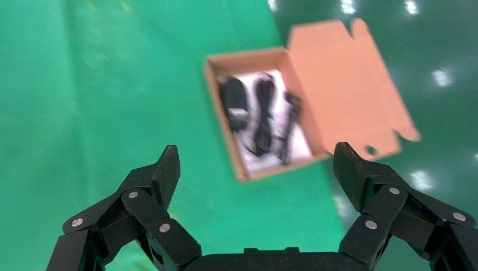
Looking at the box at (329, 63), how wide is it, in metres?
0.263 metres wide.
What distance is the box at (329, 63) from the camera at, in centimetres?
Maybe 54.2 centimetres.
